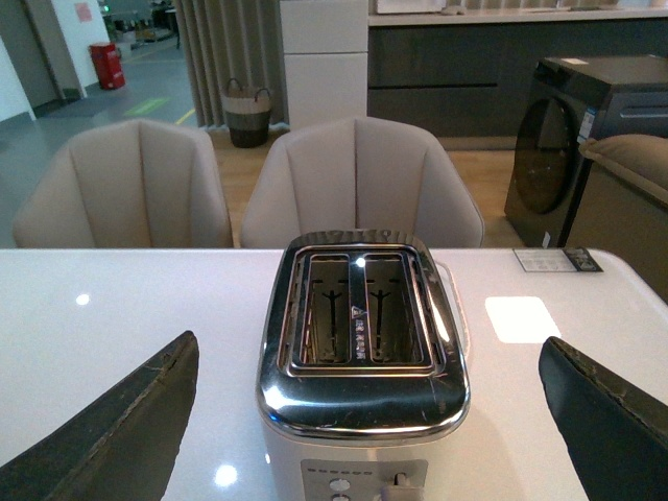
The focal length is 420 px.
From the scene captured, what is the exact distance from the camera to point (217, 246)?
0.911 m

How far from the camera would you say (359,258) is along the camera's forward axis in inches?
16.67

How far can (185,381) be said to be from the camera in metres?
0.091

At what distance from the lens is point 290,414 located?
26.9cm

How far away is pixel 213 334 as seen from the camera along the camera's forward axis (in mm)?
605

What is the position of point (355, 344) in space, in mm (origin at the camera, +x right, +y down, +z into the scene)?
(16, 68, 317)

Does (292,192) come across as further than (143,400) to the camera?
Yes

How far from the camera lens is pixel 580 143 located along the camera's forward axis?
168.5cm

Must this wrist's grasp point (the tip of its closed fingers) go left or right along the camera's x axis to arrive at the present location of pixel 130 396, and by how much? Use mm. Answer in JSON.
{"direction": "left", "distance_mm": 45}

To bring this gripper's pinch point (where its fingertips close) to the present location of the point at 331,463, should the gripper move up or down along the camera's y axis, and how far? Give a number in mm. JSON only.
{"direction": "down", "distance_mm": 115}

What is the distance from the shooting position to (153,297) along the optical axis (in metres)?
0.682

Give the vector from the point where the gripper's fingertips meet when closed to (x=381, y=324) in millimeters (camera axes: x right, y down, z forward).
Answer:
(45, 54, 361)

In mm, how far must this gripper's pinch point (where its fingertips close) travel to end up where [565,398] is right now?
45

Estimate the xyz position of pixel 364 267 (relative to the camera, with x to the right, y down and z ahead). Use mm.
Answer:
(30, 12, 409)

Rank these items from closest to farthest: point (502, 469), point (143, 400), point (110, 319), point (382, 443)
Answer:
1. point (143, 400)
2. point (382, 443)
3. point (502, 469)
4. point (110, 319)

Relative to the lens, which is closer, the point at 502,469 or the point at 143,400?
the point at 143,400

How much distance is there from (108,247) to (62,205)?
0.448 ft

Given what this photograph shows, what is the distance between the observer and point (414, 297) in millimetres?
370

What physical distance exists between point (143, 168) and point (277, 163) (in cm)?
34.2

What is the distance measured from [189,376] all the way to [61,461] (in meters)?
0.034

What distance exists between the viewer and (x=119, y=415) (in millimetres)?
71

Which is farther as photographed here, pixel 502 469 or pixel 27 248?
pixel 27 248

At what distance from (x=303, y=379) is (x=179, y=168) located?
2.545ft

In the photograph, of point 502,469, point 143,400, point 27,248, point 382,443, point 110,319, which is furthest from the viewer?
point 27,248

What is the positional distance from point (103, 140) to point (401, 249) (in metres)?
0.824

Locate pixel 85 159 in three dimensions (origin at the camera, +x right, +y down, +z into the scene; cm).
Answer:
(-56.5, -21.8, 93.5)

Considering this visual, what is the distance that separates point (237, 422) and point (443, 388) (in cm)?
29.0
